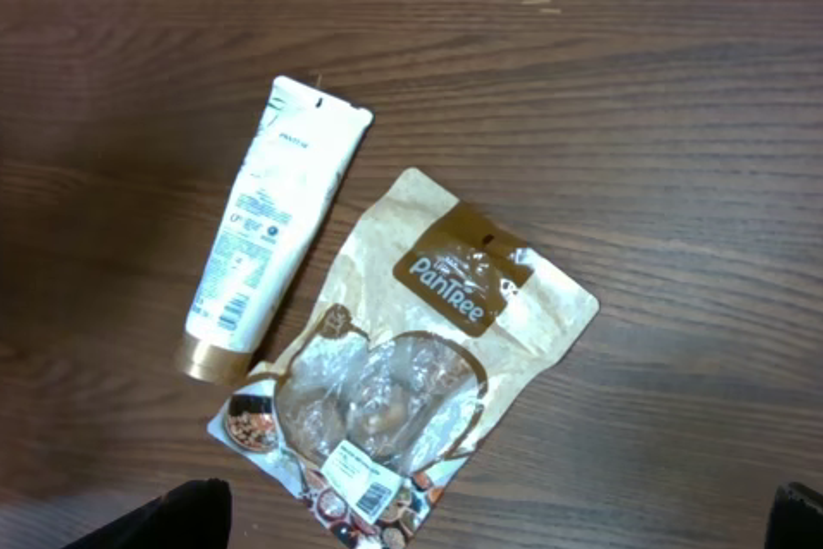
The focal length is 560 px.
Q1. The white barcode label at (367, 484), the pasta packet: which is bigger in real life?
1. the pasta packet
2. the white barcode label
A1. 1

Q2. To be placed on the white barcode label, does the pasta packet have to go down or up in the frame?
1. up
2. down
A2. 2

